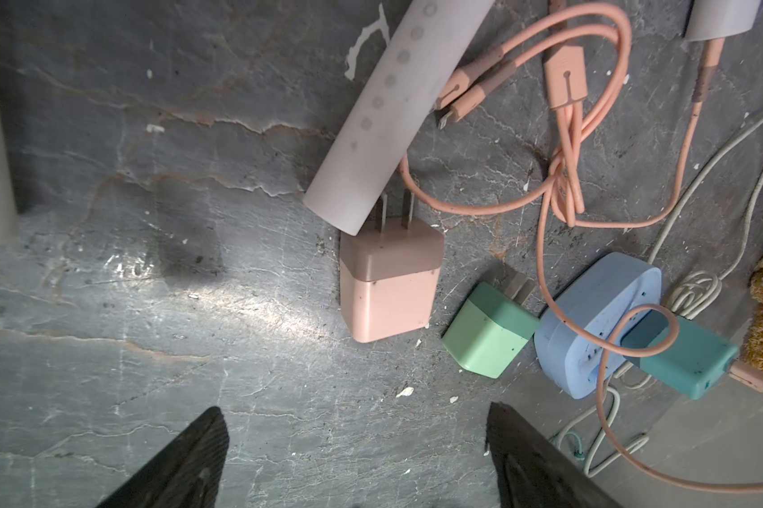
**Question:** Suppose the adapter at pixel (391,258) gets towed away from the teal charger at pixel (689,366). Which side of the adapter at pixel (391,258) is at the back, right or left?
**Answer:** Right.

**Question:** A person faces the camera. To push the adapter at pixel (391,258) toward the teal charger at pixel (689,366), which way should they slide it, their right or left?
**Answer:** Left.

**Question:** Sweeping a ruler's edge bottom-to-top across the picture, which object does it meet first, the adapter at pixel (391,258) or the teal charger at pixel (689,366)?
**Answer:** The teal charger.

**Question:** If a photographer sorted just the teal charger at pixel (689,366) and the adapter at pixel (391,258) into near and far layers, would the teal charger at pixel (689,366) go in the foreground or the background?
**Answer:** The background.

**Question:** Suppose the teal charger at pixel (689,366) and the adapter at pixel (391,258) traded spots. Would the teal charger at pixel (689,366) then be nearer the camera than the adapter at pixel (391,258)?
**Answer:** Yes.

